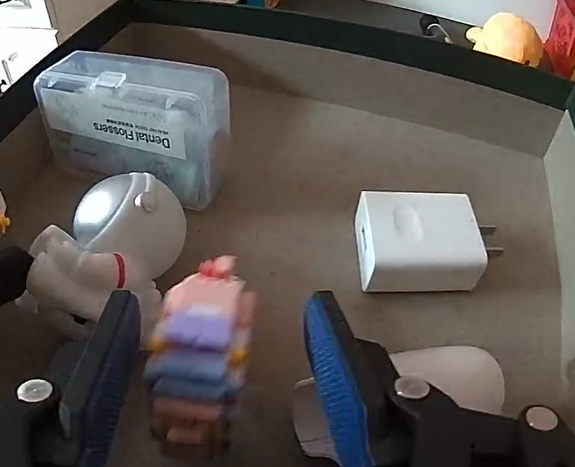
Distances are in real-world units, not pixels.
Measure how far the point at (x=352, y=49) and the point at (x=330, y=226) are from each other. Round it. Use a full sentence.
In the real scene, the point at (x=352, y=49) and the point at (x=330, y=226) are separated by 10 centimeters, point to point.

distance from the point at (x=84, y=126) to the point at (x=433, y=176)? Round it. Use a full sentence.
Measured point to point, the point at (x=84, y=126) and the point at (x=433, y=176) are 17 centimeters apart.

Give me the range from the camera to the point at (x=352, y=49). Round it. Use a full sentence.
The distance between the camera and the point at (x=352, y=49) comes out to 24 centimeters.

How much distance separates the camera from the point at (x=433, y=176)? Round it. Use a full sentence.
The point at (x=433, y=176) has a depth from the camera of 23 centimeters.

